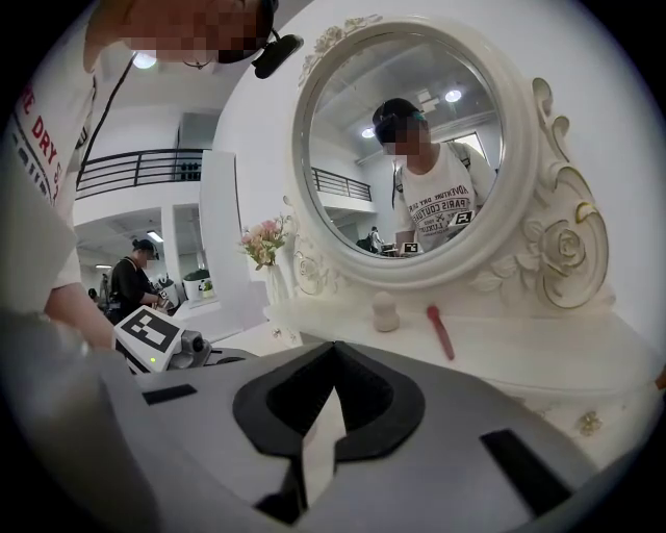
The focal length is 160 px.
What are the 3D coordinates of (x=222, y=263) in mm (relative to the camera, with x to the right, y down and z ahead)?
(-774, -4, 948)

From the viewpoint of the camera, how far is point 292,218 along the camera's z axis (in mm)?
455

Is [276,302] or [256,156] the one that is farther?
[256,156]

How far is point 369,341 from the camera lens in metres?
0.205

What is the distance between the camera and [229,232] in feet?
3.248

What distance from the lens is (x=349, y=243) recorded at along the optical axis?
35.9 centimetres

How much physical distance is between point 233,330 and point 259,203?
2.942ft

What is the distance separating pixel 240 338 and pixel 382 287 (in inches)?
19.91

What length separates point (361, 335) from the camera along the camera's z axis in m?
0.225

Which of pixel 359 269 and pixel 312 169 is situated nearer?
pixel 359 269

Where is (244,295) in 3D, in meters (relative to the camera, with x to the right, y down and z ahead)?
(-0.662, 0.224, 1.046)

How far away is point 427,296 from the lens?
0.771ft

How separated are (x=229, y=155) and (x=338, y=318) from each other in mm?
1449

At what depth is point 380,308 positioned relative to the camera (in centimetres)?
22.4

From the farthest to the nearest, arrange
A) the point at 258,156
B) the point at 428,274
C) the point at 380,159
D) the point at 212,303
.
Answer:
the point at 212,303
the point at 258,156
the point at 380,159
the point at 428,274

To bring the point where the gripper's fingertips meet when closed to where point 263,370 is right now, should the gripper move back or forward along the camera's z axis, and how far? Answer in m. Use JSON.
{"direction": "back", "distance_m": 0.047}

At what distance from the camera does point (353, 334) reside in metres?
0.234

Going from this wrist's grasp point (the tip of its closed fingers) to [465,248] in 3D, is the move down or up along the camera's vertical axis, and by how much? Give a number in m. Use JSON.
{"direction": "up", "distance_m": 0.075}

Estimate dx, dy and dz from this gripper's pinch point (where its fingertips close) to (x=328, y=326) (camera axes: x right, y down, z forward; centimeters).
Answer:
(-0.5, 6.1, 17.1)

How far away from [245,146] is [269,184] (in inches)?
22.47

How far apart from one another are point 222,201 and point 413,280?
1.274 m

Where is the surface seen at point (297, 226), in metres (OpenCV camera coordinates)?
(-0.111, -0.113, 0.451)

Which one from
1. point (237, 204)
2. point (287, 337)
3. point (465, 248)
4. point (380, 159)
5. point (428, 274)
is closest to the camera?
point (465, 248)

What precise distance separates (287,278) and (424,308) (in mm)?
435

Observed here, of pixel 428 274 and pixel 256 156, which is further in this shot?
pixel 256 156

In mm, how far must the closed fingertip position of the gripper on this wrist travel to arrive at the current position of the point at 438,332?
170

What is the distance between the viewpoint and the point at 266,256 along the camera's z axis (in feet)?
1.556
